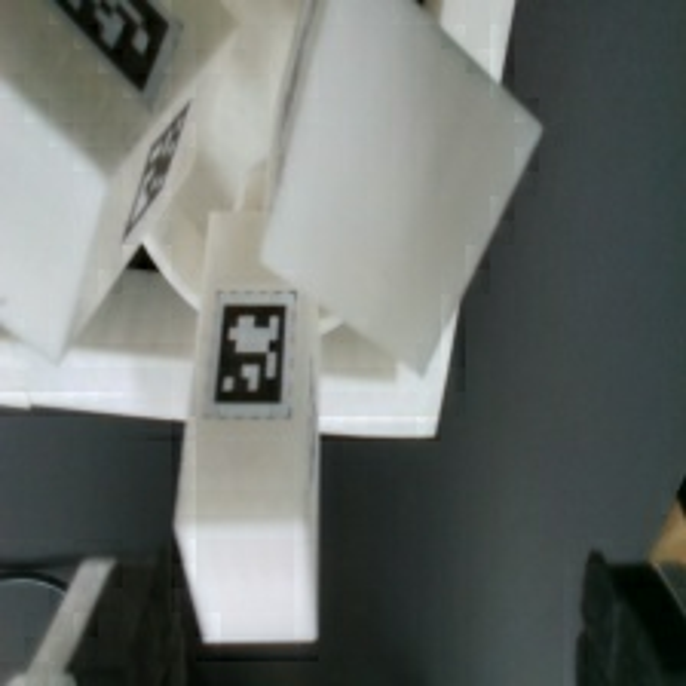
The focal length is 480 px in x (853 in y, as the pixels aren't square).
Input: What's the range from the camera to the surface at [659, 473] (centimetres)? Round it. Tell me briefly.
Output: 27 cm, roughly.
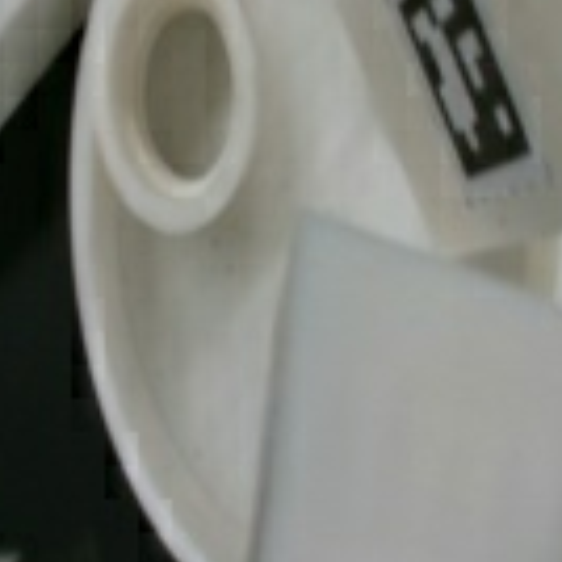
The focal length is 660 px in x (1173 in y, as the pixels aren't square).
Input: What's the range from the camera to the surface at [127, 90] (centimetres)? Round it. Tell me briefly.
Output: 14 cm, roughly.
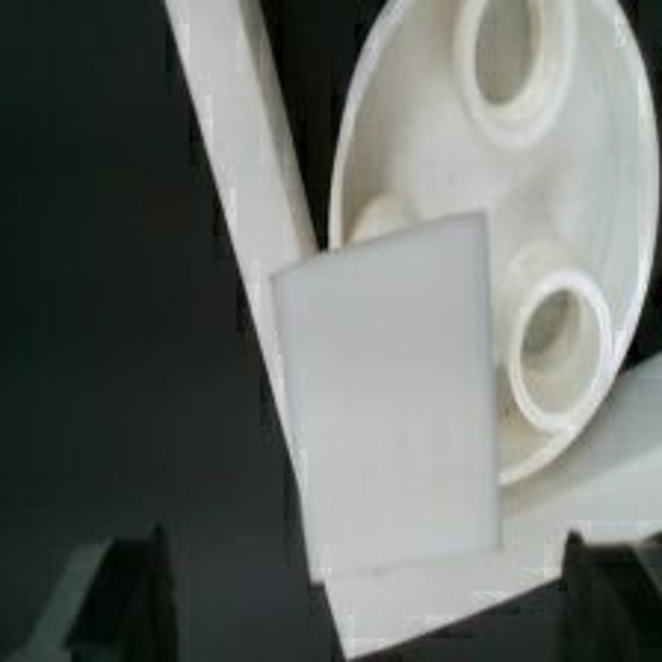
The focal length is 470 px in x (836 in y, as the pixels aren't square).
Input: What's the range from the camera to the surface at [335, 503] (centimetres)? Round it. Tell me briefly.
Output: 9 cm, roughly.
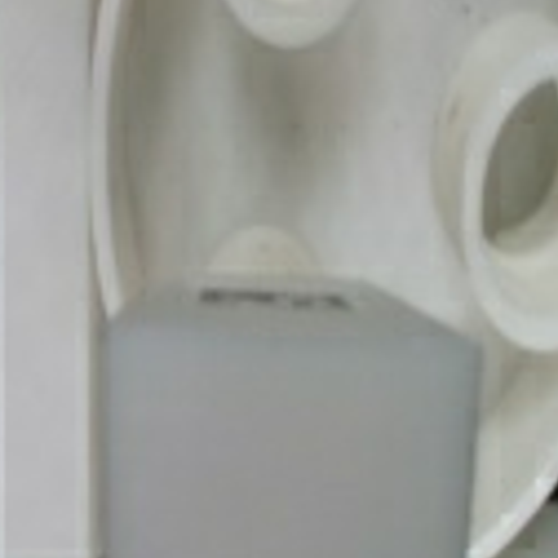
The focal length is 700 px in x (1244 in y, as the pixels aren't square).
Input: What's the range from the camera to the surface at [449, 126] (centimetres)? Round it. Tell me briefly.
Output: 14 cm, roughly.
